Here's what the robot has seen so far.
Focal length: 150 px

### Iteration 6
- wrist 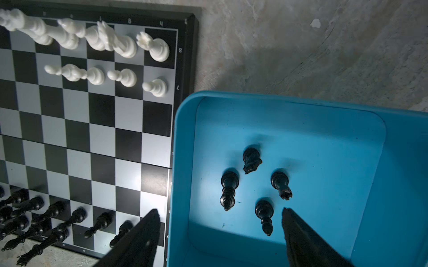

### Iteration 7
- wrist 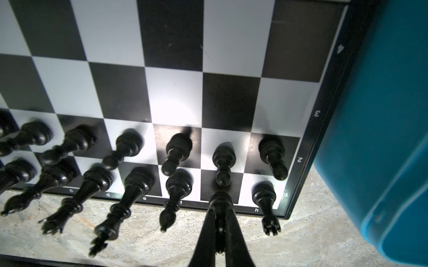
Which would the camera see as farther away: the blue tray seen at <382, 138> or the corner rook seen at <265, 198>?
the corner rook
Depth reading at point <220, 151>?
9.8 cm
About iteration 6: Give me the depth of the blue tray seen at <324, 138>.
14.8 cm
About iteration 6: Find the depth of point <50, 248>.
23.1 cm
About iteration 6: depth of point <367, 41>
13.3 cm
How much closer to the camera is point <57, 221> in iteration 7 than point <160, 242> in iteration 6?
9.4 cm
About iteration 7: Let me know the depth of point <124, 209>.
9.3 cm
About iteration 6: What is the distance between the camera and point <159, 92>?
14.1 cm
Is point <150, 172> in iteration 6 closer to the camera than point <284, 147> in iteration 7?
no
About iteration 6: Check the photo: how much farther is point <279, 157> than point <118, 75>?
2.6 cm
